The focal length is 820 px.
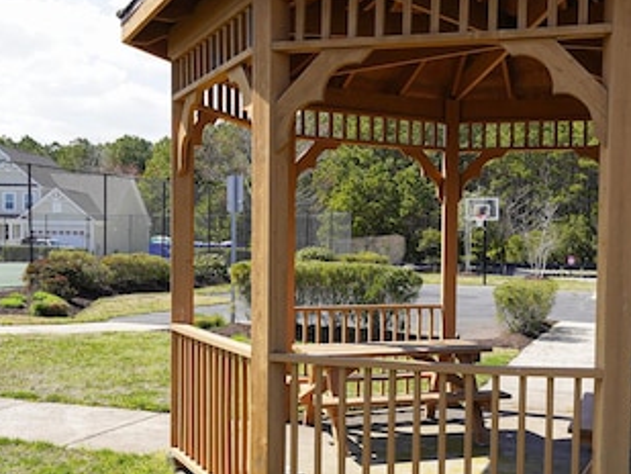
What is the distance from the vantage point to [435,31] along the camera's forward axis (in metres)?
4.19

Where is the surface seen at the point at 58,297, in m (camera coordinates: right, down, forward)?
(-6.07, 1.47, 20.29)

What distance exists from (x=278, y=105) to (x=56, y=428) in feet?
14.0

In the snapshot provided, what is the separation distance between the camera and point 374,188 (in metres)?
45.6

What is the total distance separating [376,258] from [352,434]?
13.0 m

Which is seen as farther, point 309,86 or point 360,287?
point 360,287

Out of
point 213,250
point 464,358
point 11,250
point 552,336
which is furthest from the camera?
point 11,250

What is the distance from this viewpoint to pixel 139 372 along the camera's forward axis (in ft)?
34.8

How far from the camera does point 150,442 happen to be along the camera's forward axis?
6.96 meters

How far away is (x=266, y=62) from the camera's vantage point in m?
4.61

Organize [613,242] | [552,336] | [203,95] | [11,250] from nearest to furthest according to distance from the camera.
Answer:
[613,242] < [203,95] < [552,336] < [11,250]

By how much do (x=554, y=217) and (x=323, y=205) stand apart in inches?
531

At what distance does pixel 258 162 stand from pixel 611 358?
2164mm

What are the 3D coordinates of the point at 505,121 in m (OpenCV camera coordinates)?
(1.97, -1.19, 8.39)

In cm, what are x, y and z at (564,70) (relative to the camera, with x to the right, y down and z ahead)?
(123, -82, 397)

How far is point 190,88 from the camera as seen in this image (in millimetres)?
5850

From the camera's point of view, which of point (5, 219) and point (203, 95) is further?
point (5, 219)

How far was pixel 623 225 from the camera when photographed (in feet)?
12.7

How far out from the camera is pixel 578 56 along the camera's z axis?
738 cm

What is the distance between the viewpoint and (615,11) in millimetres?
3924

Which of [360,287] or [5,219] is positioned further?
[5,219]

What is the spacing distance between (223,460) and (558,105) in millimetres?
5068

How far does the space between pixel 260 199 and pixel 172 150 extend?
1.86 meters
